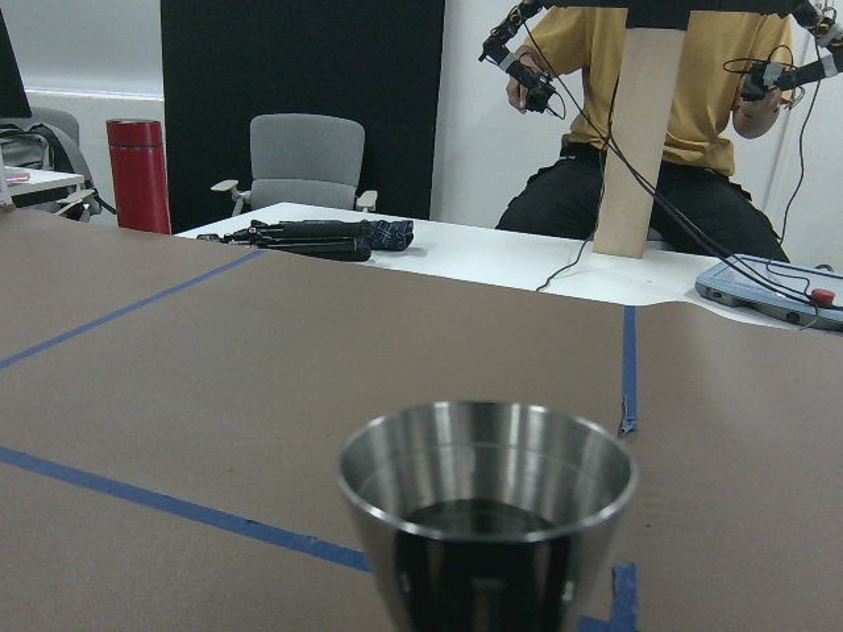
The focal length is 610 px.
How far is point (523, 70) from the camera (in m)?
1.229
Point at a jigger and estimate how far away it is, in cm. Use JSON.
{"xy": [488, 503], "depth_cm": 24.4}
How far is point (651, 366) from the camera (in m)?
0.468
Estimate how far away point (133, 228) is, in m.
0.797
